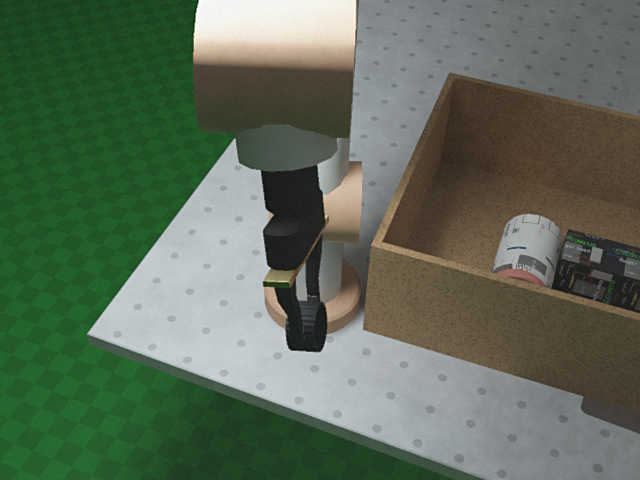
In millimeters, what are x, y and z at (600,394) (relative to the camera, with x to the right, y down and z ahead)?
(364, 201, 1149)

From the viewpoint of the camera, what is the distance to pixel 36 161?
2706 millimetres

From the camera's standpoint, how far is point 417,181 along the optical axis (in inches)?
50.32

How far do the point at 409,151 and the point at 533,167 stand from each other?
20.9 cm

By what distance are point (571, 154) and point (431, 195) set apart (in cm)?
22.6

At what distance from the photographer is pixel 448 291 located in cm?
111.6

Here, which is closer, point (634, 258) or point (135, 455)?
point (634, 258)

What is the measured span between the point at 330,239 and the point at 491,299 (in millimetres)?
214

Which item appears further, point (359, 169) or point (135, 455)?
point (135, 455)

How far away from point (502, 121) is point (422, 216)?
19.5 centimetres

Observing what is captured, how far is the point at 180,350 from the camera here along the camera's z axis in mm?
1197

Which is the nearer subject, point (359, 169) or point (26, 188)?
point (359, 169)

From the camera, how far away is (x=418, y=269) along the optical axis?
3.635 ft

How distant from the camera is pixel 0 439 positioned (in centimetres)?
203.4

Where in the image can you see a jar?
(529,250)

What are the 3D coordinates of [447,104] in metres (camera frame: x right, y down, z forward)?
(0.198, -0.210, 1.370)

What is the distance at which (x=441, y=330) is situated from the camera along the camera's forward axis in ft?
3.85

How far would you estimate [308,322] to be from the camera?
748 millimetres
